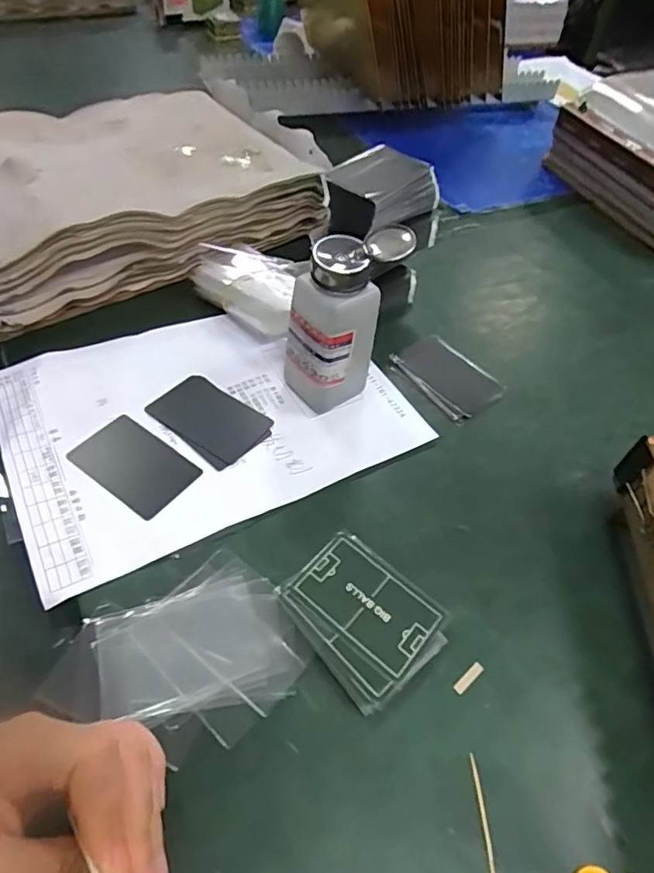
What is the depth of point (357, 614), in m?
0.329
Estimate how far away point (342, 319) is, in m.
0.378
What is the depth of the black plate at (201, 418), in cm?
42.2
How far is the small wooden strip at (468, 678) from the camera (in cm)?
31.5
